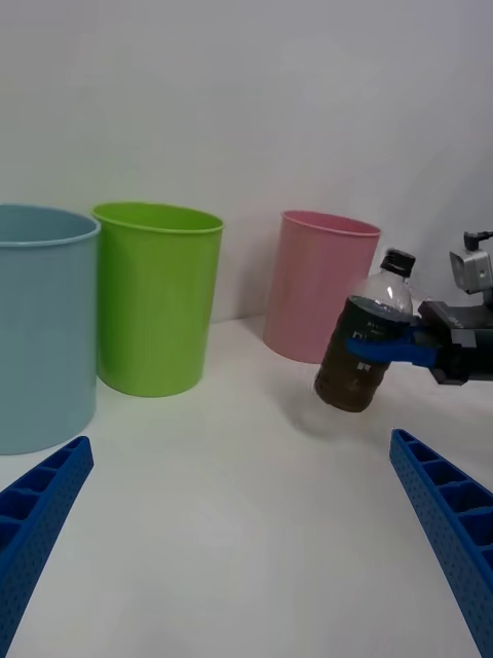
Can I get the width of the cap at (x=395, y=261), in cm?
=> 3
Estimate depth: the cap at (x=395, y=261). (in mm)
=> 405
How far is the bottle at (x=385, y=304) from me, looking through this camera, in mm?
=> 401
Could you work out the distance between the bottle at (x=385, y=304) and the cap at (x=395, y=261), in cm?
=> 5
